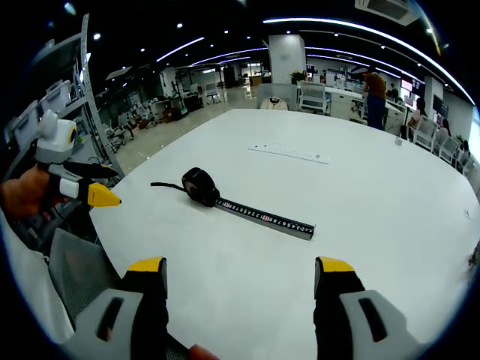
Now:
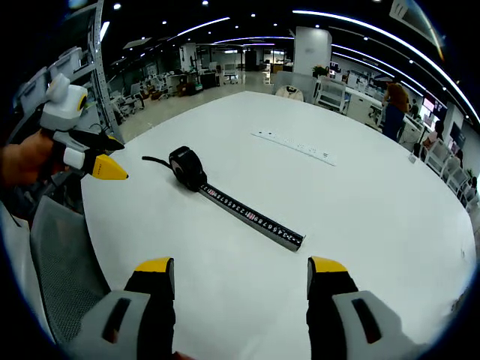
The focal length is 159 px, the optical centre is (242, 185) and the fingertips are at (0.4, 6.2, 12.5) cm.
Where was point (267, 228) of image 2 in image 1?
[282, 225]
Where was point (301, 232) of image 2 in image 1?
[311, 223]
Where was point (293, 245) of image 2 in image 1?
[307, 234]
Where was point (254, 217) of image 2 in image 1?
[269, 218]
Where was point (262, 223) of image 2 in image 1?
[276, 222]
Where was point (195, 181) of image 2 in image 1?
[210, 197]
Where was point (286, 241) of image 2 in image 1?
[300, 233]
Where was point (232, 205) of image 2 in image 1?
[247, 212]
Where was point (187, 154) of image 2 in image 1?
[199, 174]
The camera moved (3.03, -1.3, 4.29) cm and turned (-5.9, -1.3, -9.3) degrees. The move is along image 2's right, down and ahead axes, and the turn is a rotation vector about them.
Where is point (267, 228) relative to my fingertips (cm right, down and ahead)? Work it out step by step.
Match in image 1: (282, 225)
Lens distortion: too large to triangulate
Depth by eye ≈ 25.8 cm
Right of the camera ≈ 4.1 cm
Down from the camera ≈ 7.2 cm
Offset = (right, down, depth) − fingertips = (4.1, 7.2, 25.8) − (0.4, 6.2, 12.5) = (3.7, 1.0, 13.3) cm
Between the fingers? no
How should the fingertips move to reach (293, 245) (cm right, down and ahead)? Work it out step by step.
Match in image 1: (307, 234)
Lens distortion: too large to triangulate
Depth by eye ≈ 23.4 cm
Right of the camera ≈ 8.2 cm
Down from the camera ≈ 9.7 cm
Offset = (right, down, depth) − fingertips = (8.2, 9.7, 23.4) − (0.4, 6.2, 12.5) = (7.8, 3.5, 10.9) cm
Between the fingers? no
